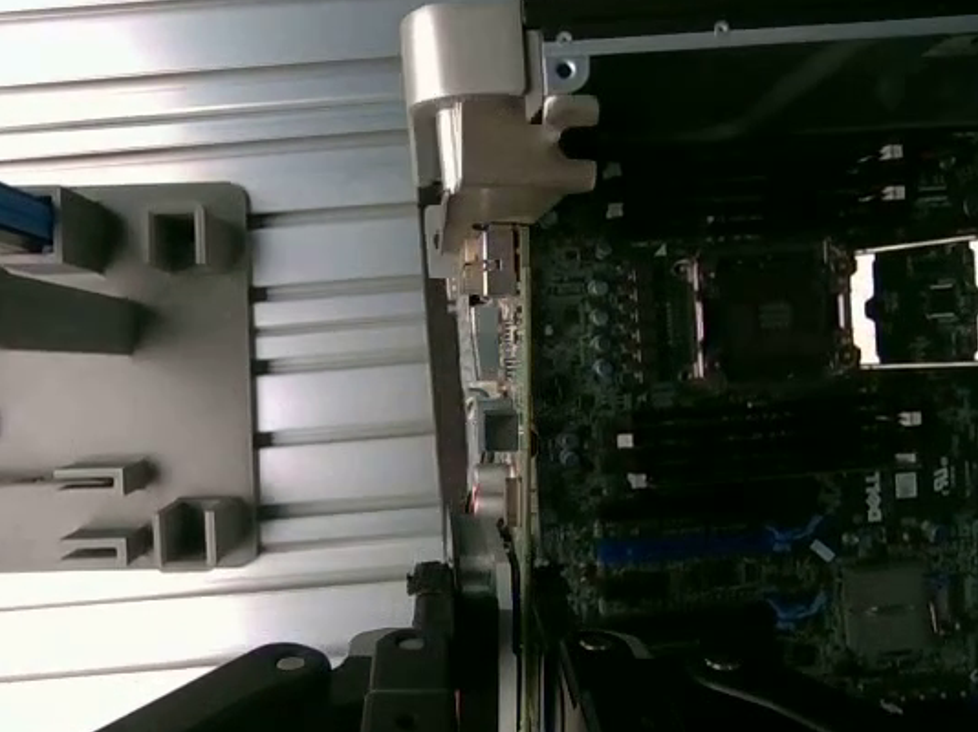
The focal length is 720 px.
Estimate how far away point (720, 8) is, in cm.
22.5
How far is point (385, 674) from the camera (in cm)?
9.8
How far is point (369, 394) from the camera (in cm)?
39.3
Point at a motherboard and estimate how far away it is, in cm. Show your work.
Position in the image: (782, 355)
Endpoints: (782, 139), (782, 648)
Span in the image = 648 − 139 = 509 px
Actual span ≈ 26.7 cm
Distance from the camera = focal length × actual span ÷ span in the image = 720 × 26.7 ÷ 509 = 37.8 cm
